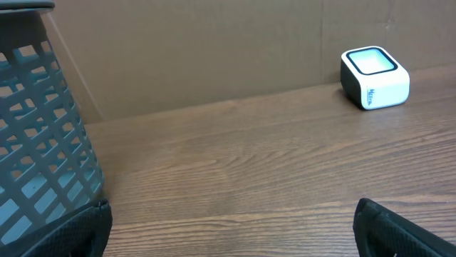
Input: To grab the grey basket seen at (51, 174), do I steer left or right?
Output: left
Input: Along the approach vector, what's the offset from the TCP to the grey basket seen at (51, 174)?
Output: 5.5 in
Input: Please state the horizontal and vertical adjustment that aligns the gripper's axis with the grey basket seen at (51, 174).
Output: left 7.9 in, down 3.5 in
